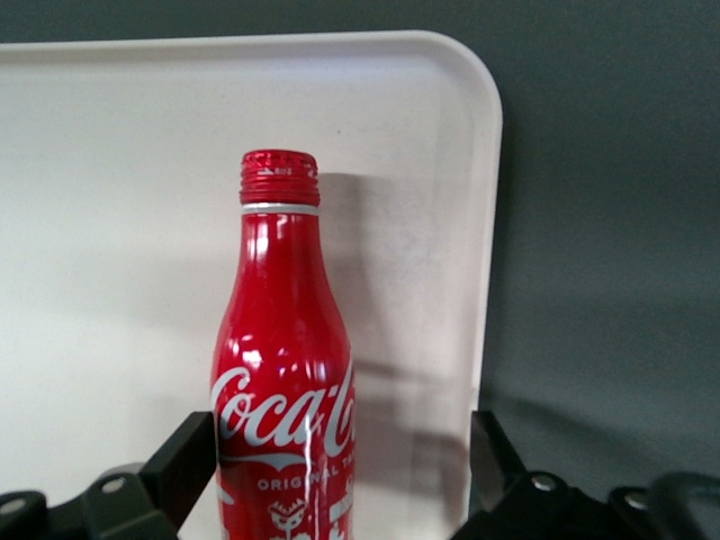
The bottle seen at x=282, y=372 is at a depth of 13 cm.
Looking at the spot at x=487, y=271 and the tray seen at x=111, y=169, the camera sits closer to the spot at x=487, y=271.
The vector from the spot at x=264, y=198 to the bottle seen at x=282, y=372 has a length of 6 cm.
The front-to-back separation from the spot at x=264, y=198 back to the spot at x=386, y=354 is 4 cm.
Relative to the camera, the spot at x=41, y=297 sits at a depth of 22 cm.
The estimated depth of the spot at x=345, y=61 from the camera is 19 cm.
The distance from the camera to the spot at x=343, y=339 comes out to 15 cm.
